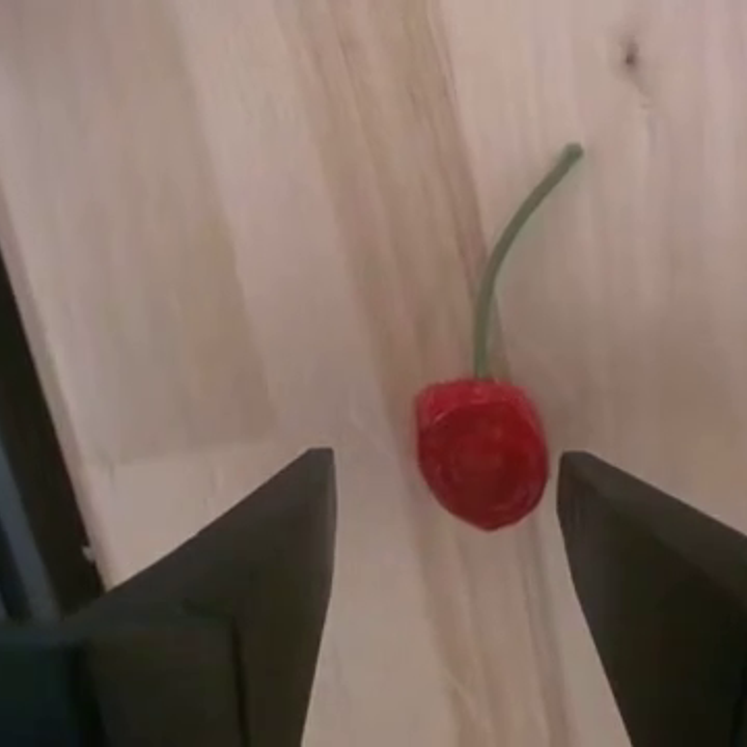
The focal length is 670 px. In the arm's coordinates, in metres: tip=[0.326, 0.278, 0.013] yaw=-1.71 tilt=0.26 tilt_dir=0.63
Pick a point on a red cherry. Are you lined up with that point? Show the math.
Red cherry: pixel (484, 451)
Where the gripper would land: (461, 479)
Error right in the picture: about 0.003 m
Error up in the picture: about 0.005 m
Picture right, in the arm's axes = (cos(yaw), sin(yaw)) = (cos(-1.71), sin(-1.71)) = (-0.139, -0.990)
Picture up, in the arm's axes = (-sin(yaw), cos(yaw)) = (0.990, -0.139)
Move = error right * picture right + error up * picture up = 0.003 * (-0.139, -0.990) + 0.005 * (0.990, -0.139) = (0.005, -0.004) m
New position = tip + move = (0.326, 0.278) + (0.005, -0.004) = (0.331, 0.274) m
Length of the move = sqrt(0.005^2 + (-0.004)^2) = 0.006 m
Lined up (within 0.02 m)? 0.006 < 0.02, so yes
